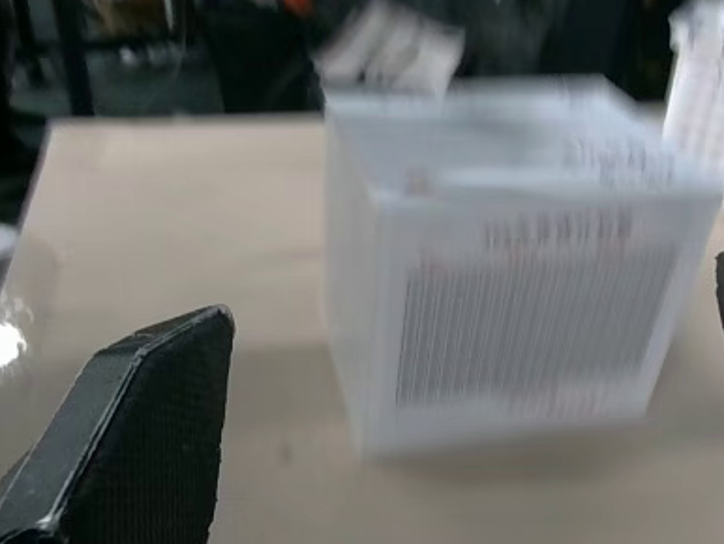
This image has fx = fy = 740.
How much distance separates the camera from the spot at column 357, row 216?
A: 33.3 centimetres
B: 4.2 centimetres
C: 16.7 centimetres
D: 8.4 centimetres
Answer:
A
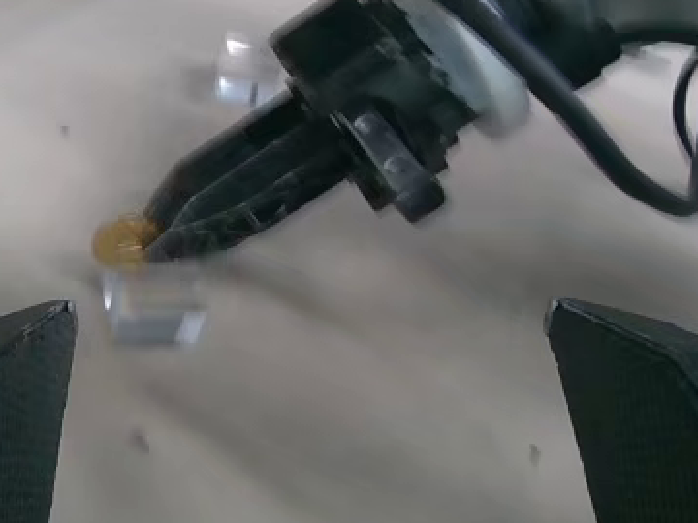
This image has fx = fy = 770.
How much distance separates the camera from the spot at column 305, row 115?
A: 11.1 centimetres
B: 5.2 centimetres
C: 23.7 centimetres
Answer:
C
